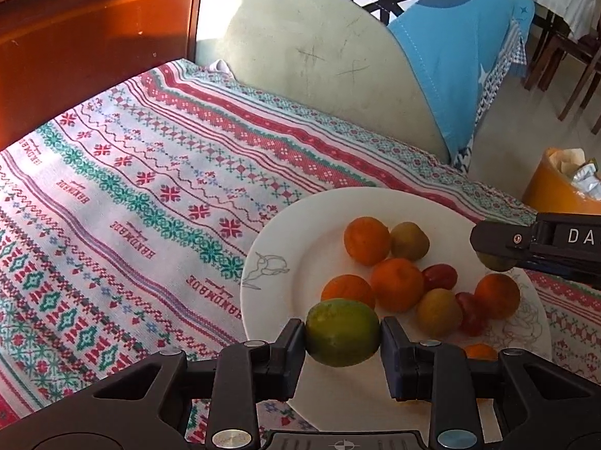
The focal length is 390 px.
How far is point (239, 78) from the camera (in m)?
0.40
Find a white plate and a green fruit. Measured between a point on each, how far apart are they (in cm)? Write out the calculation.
White plate: at (297, 254), depth ≈ 23.5 cm
Green fruit: at (340, 328), depth ≈ 13.2 cm
Difference in the image plane ≈ 3.5 cm
Depth difference = 23.5 - 13.2 = 10.3 cm
Total distance = sqrt(difference in the image plane^2 + depth difference^2) = sqrt(3.5^2 + 10.3^2) = 10.9 cm
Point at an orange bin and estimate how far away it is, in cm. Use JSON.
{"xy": [549, 193], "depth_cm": 68.4}
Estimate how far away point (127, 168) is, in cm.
25.3
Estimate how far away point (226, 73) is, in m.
0.40
